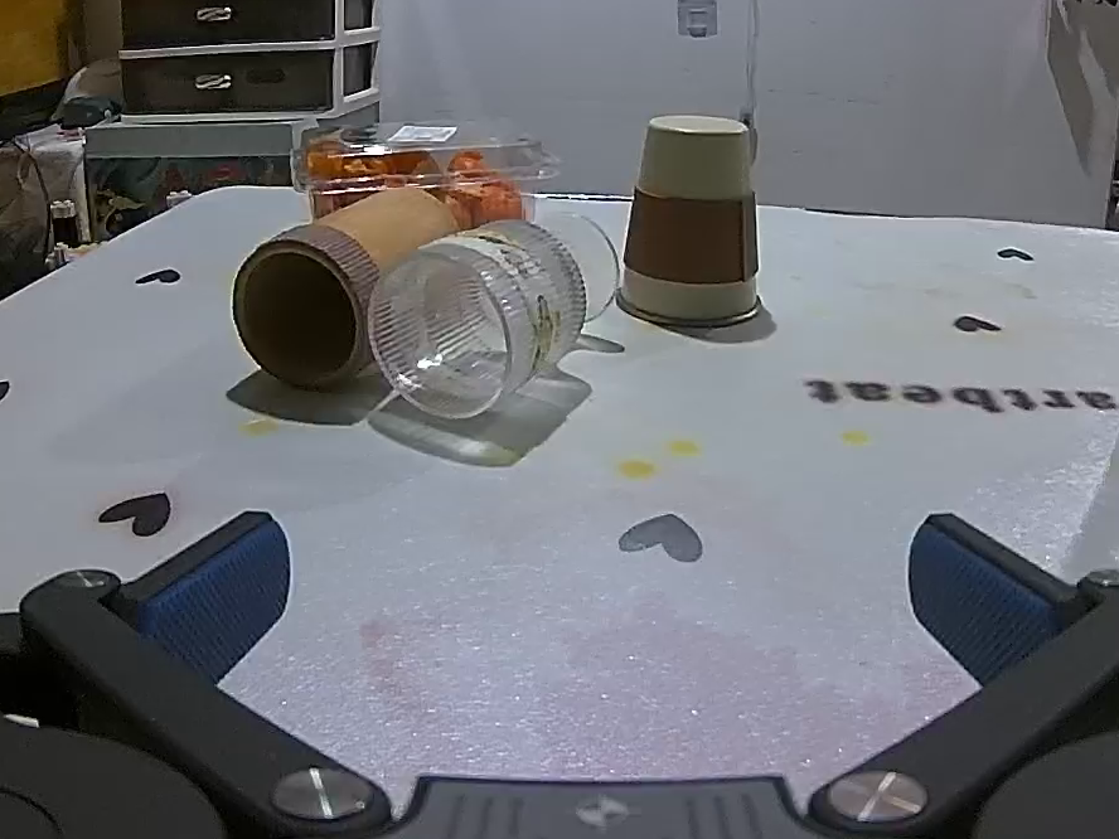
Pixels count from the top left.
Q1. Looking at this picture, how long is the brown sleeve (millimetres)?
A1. 70mm.

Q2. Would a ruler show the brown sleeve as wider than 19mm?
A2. Yes.

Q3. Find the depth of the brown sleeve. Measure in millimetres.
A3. 496mm.

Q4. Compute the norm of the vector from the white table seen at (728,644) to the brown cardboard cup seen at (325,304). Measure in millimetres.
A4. 248mm.

